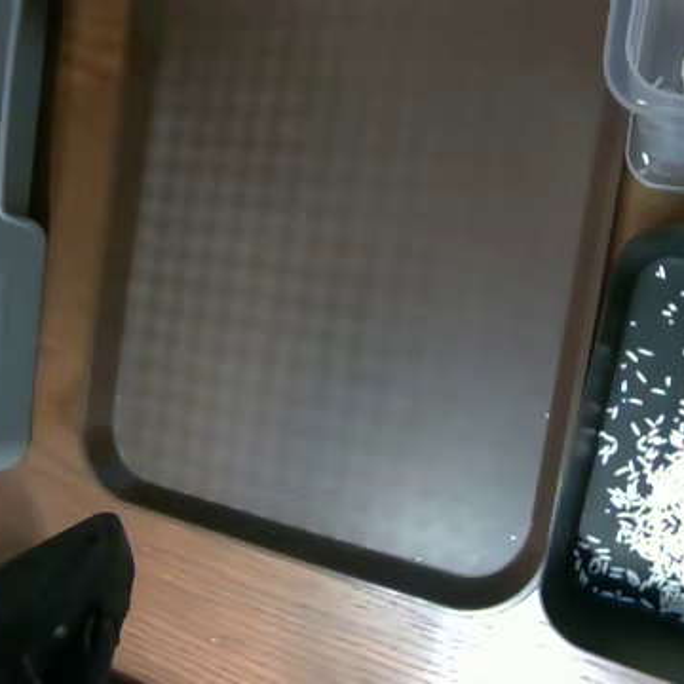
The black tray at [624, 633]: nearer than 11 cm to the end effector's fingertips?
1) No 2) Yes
1) No
